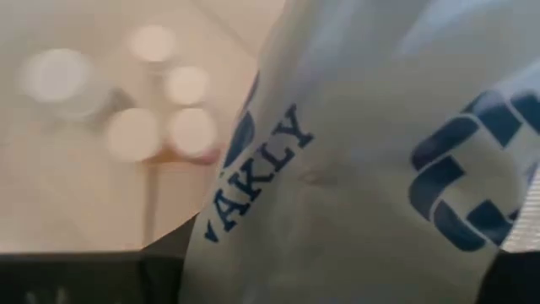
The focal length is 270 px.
depth to point (18, 81) (millimeters): 263
depth of point (157, 200) (millimeters): 288
3D distance between point (157, 200) and point (49, 57) (millimeters): 157
distance from point (18, 81) to point (225, 83) (millimeters): 199
point (59, 220) vs point (49, 57) nearer: point (49, 57)
point (128, 187) depth value (millimeters): 288
